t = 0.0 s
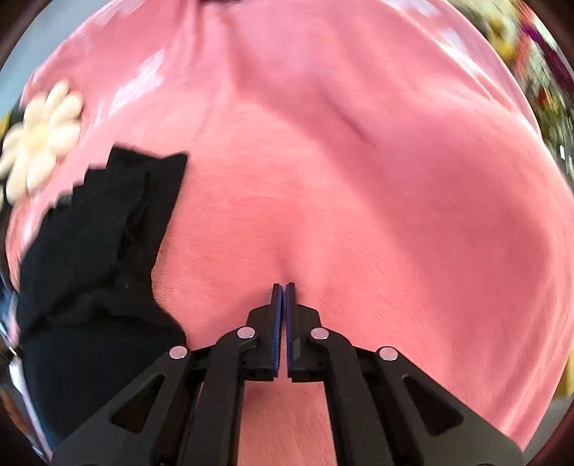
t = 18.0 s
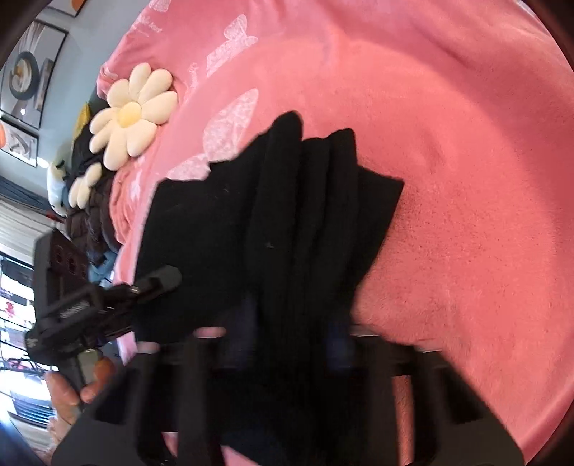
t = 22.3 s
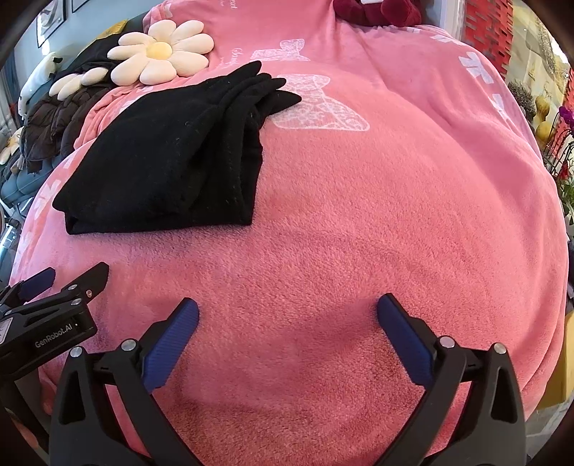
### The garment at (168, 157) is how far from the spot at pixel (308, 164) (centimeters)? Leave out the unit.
10.3

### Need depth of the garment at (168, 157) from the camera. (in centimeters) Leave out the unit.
11.9

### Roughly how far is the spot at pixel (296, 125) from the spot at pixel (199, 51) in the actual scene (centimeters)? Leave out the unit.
94.1

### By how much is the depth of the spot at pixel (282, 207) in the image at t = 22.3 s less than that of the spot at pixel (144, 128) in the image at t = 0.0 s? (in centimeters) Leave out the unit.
8.2

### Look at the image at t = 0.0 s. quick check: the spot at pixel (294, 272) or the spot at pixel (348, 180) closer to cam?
spot at pixel (294, 272)

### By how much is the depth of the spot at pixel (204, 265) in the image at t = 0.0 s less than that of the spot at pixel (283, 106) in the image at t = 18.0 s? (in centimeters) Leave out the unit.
9.5

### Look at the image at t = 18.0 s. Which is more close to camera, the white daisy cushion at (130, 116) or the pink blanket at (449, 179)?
pink blanket

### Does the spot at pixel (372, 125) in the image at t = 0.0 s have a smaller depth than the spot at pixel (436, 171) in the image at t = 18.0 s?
no

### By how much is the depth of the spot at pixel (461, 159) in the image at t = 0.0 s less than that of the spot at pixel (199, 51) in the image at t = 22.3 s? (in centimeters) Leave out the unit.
55.7

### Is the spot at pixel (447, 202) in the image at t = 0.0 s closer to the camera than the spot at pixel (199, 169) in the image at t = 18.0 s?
yes

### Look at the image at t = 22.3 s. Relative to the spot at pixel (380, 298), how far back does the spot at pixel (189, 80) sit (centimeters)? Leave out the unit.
41.2

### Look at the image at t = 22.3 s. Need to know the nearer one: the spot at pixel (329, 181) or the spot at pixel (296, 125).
spot at pixel (329, 181)

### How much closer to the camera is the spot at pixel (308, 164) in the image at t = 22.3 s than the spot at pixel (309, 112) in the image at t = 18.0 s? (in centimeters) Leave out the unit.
2.5

